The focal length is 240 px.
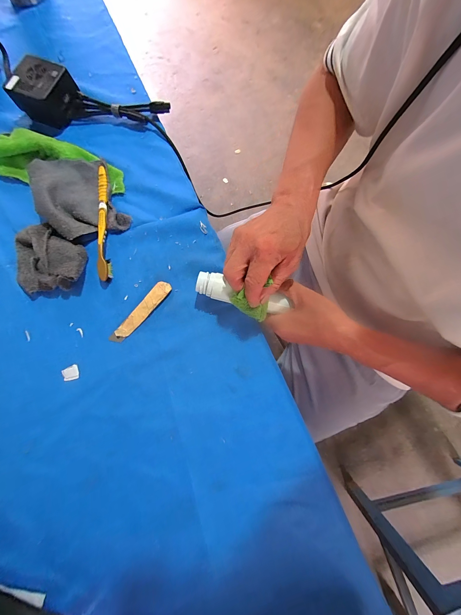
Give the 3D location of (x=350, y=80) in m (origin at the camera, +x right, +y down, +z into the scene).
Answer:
(0.134, -0.254, 0.267)

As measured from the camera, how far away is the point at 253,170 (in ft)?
3.529

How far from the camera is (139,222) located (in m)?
0.365

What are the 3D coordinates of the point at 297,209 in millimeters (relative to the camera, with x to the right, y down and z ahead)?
(76, -111, 270)

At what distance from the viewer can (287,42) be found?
3.863 feet

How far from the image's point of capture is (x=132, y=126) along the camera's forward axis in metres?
0.402

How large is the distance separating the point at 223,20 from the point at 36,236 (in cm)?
159.1

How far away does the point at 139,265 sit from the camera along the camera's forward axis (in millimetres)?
356

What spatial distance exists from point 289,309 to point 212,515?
27.3cm

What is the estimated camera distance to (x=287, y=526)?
286mm

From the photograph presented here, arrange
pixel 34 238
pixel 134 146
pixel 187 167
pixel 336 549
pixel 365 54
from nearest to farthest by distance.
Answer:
pixel 365 54
pixel 336 549
pixel 34 238
pixel 134 146
pixel 187 167

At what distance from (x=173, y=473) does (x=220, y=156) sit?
120.8 centimetres

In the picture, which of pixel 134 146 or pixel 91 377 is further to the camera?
pixel 134 146

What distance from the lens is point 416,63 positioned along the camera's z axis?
201mm

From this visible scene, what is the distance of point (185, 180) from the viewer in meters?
0.380

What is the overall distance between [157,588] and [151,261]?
409mm

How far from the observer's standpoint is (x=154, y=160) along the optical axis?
387 millimetres

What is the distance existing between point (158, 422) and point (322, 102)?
1.513ft

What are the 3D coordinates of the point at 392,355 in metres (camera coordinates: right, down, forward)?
(0.183, 0.054, 0.268)

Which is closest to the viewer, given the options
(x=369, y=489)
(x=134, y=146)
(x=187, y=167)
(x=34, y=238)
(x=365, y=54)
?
(x=365, y=54)

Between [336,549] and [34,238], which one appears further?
[34,238]

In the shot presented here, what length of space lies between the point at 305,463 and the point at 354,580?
0.419ft

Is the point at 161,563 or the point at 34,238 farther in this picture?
the point at 34,238
